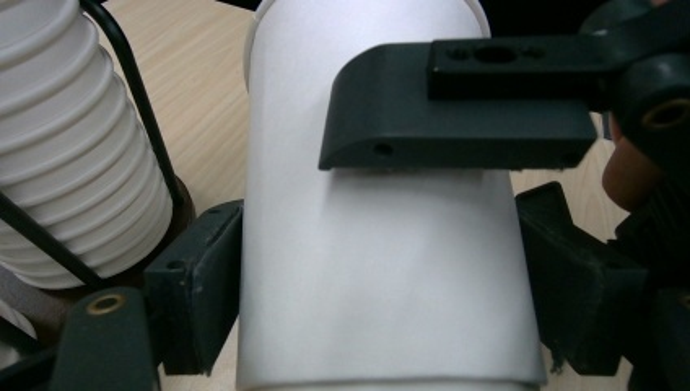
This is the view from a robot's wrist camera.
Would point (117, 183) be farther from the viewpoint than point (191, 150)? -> no
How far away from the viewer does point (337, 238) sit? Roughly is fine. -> 63 millimeters.
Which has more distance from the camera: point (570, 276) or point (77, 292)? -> I think point (77, 292).
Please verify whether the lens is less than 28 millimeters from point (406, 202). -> no
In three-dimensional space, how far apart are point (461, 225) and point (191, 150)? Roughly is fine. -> Best guess: 250 millimeters.
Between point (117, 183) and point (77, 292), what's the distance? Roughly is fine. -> 74 millimeters
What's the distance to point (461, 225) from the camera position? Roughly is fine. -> Roughly 65 millimeters.
